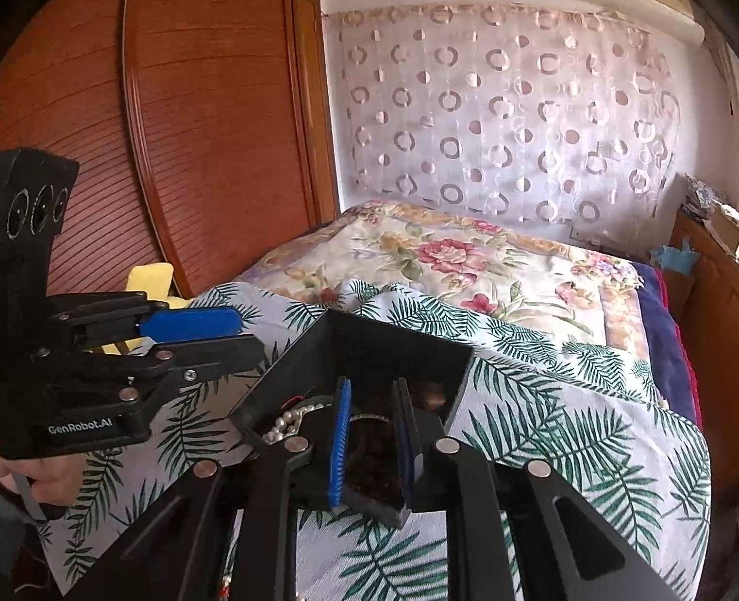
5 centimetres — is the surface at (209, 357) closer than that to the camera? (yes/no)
no
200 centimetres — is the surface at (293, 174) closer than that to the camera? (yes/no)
yes
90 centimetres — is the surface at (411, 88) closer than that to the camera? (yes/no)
no
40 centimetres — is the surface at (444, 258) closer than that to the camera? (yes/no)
no
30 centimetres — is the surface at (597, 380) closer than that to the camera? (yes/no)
no
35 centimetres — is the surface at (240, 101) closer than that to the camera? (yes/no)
no
